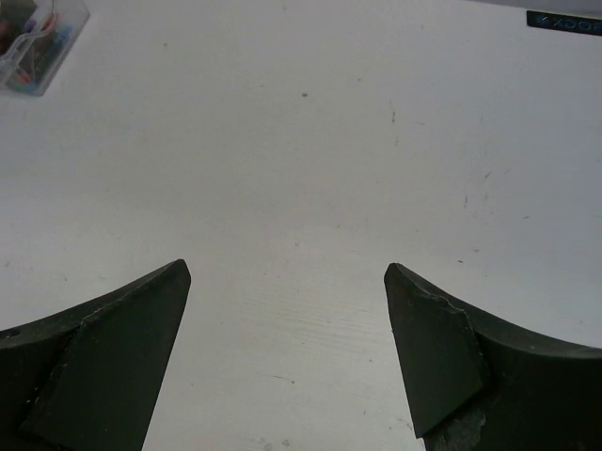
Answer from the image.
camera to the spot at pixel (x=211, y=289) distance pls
Looks like 359 millimetres.
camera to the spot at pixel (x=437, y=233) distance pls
Looks like 376 millimetres.
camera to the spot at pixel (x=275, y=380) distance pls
Looks like 327 millimetres.
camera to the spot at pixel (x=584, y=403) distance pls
Looks like 51 millimetres.
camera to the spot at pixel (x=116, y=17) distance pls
Looks like 507 millimetres.
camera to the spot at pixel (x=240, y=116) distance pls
Looks like 437 millimetres.
